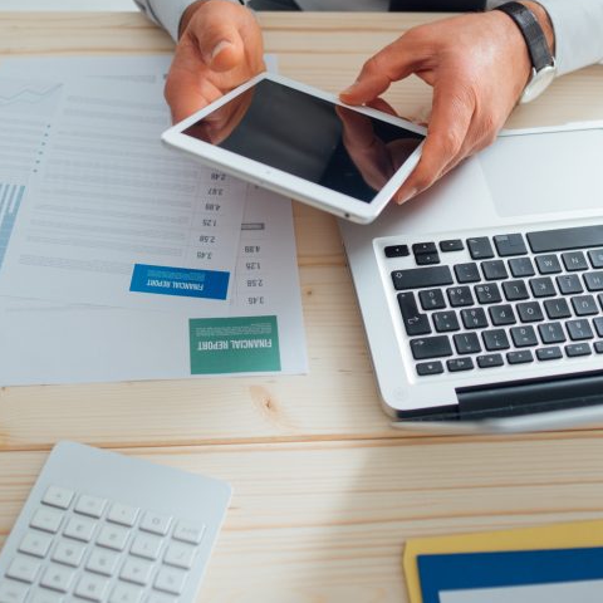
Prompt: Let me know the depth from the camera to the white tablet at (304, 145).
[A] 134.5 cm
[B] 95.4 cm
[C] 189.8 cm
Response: B

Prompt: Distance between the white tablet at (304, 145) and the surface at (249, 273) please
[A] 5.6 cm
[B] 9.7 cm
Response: B

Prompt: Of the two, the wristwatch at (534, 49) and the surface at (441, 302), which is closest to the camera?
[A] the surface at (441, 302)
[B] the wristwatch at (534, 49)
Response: A

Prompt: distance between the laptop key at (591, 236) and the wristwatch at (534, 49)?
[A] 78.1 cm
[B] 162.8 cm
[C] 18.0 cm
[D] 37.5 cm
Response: C

